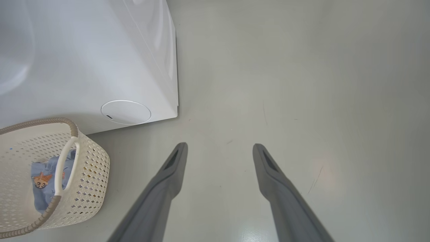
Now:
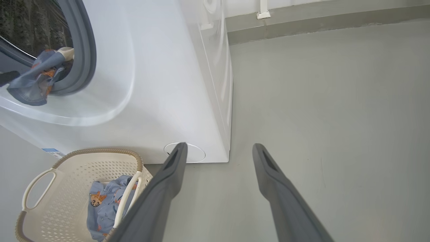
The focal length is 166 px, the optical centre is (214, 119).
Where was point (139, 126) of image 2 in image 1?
[61, 86]
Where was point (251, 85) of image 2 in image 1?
[197, 39]
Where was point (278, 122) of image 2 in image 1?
[225, 73]
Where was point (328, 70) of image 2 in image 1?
[270, 18]
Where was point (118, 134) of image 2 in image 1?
[40, 102]
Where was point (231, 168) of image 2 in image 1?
[182, 125]
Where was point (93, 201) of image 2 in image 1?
[38, 183]
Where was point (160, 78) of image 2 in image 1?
[61, 14]
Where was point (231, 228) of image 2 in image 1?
[186, 175]
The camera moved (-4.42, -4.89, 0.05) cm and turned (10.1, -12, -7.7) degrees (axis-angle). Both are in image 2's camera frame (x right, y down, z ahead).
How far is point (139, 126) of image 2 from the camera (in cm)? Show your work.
Same point in image 1: (61, 86)
Lens distortion: too large to triangulate
Depth ~ 33.9 cm
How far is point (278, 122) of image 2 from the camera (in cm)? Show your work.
Same point in image 1: (225, 73)
Lens distortion: small
Corrected for the turn = (225, 73) rotated by (-10.1, 12, 7.7) degrees = (264, 106)
Shift in y = 106 - 122 = -16 px
Pixels from centre = 106 - 119 = -13 px
Depth = (focal length * move down - pixels from centre * move ahead) / shift = (166 * (-4.89) - (-13) * 0.05) / (-16) = (-811.74 - (-0.65)) / (-16) = -811.09 / (-16) = 50.7 cm
